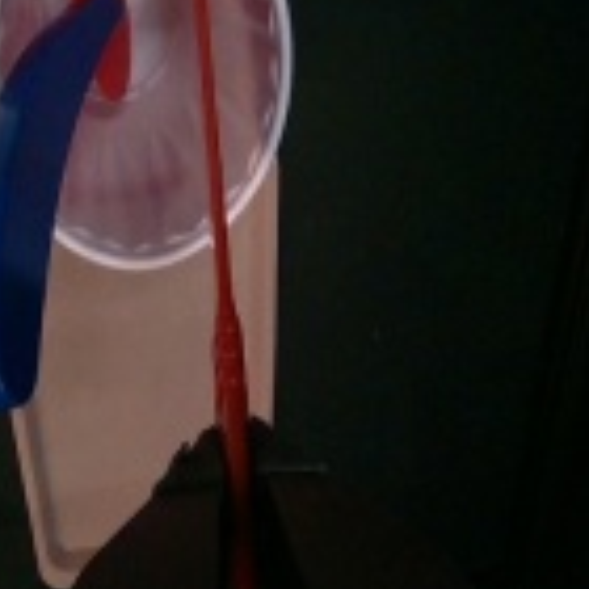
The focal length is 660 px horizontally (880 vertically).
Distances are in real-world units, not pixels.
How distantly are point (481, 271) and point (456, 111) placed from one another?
0.284 feet

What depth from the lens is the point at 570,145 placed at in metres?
0.443

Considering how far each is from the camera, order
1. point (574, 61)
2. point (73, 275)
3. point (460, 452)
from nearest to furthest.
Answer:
1. point (73, 275)
2. point (574, 61)
3. point (460, 452)

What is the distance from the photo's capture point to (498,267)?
0.455 m

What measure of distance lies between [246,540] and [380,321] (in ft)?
1.091

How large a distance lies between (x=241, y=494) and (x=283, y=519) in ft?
0.067

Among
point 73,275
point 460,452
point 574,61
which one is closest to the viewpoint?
point 73,275

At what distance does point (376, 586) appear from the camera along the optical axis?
8.1 cm

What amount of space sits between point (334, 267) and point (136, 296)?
0.122 metres

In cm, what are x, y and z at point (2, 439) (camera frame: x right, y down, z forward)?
(-17.1, 6.3, 36.4)

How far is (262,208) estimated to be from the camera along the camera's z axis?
37.9 centimetres

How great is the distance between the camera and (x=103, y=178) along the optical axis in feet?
0.907

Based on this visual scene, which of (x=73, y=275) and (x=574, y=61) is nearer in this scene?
(x=73, y=275)

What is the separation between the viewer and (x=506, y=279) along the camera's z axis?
461 millimetres

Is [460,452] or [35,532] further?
[460,452]

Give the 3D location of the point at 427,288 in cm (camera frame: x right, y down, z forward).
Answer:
(8.4, -0.2, 44.2)

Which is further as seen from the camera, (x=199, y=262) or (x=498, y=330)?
(x=498, y=330)

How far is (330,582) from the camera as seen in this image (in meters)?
0.082

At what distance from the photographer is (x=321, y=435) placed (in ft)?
1.480

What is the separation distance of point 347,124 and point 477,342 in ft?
0.529

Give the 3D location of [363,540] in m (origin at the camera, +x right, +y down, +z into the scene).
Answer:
(0.009, 0.025, 0.090)

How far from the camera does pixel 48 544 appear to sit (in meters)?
0.392

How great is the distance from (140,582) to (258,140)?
0.200 m
